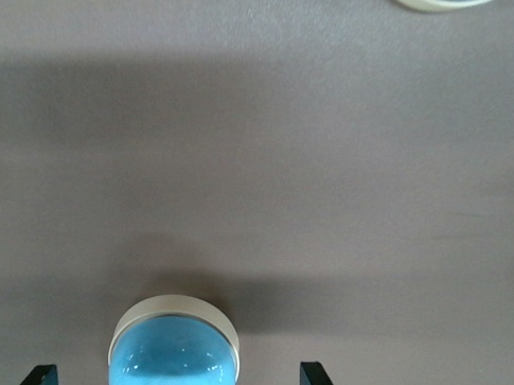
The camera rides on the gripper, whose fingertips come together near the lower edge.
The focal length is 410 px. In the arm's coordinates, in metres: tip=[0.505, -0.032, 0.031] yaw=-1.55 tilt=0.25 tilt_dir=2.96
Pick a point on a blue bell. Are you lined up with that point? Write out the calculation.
Blue bell: pixel (174, 373)
Where the gripper would land: (180, 360)
Offset right in the picture ≈ -0.002 m
Offset up in the picture ≈ -0.006 m
Picture right, in the arm's axes = (cos(yaw), sin(yaw)) = (cos(-1.55), sin(-1.55)) = (0.021, -1.000)
Picture up, in the arm's axes = (-sin(yaw), cos(yaw)) = (1.000, 0.021)
Move = offset right · picture right + offset up · picture up = -0.002 · (0.021, -1.000) + (-0.006) · (1.000, 0.021) = (-0.006, 0.002) m
Goal = tip + move = (0.505, -0.032) + (-0.006, 0.002) = (0.499, -0.030) m
Length of the move = √((-0.006)² + 0.002²) = 0.006 m
Lined up (within 0.02 m)? 0.006 < 0.02, so yes
